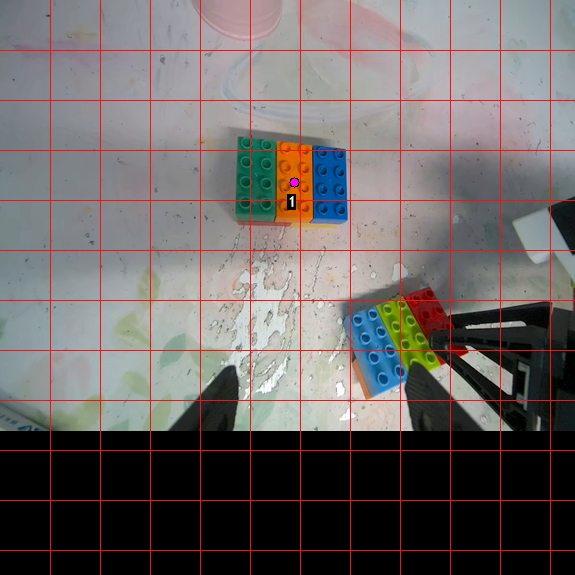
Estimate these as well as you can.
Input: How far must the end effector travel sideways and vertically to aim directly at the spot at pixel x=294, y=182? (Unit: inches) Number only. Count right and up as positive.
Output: -1.0, +1.1
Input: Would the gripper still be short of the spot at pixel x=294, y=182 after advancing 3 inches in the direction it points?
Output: Yep.
